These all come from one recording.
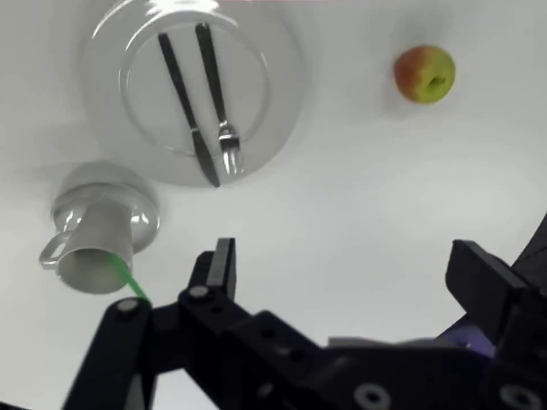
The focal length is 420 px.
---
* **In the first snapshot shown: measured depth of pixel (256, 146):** 56.2 centimetres
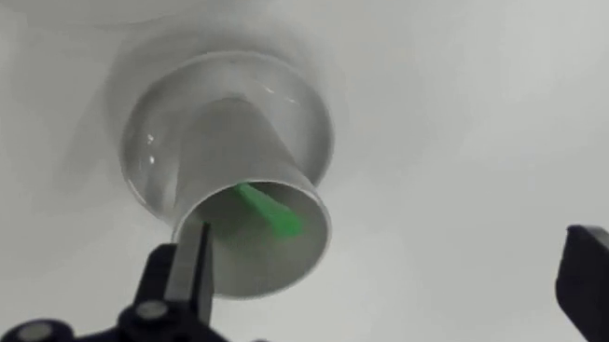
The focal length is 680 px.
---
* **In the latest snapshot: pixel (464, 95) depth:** 48.6 centimetres
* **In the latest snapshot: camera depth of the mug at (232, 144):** 38.8 centimetres
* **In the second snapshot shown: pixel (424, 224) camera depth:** 54.3 centimetres
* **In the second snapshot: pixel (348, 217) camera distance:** 52.1 centimetres
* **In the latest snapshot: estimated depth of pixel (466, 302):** 60.3 centimetres
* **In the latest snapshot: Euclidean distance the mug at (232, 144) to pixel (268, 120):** 6.3 centimetres
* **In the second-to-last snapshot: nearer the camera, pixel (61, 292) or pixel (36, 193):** pixel (36, 193)
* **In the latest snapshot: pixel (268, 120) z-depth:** 44.6 centimetres
